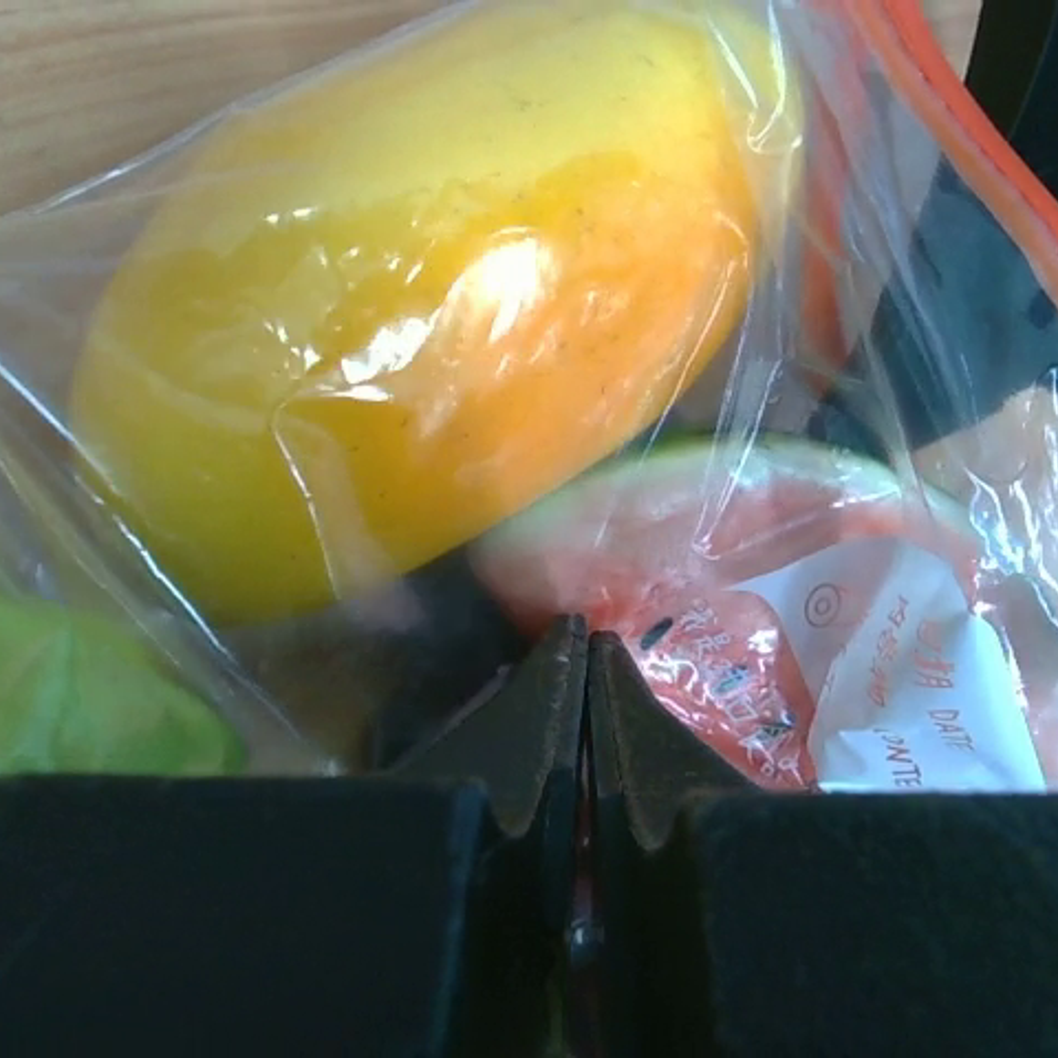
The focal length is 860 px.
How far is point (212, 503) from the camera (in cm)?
9.9
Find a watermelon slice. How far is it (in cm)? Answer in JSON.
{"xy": [799, 596], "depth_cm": 13.6}
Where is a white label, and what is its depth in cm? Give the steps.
Location: (911, 682)
Edges: (815, 719), (997, 640)
Size in the image = √((997 - 815)² + (719 - 640)²) = 198 px
Physical size ≈ 3.0 cm
Depth = focal length · physical size / size in the image = 860 · 3.0 / 198 = 13.0 cm
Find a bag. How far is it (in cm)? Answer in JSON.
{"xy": [710, 347], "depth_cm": 13.1}
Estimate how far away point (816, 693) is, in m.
0.14
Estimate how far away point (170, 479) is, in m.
0.10
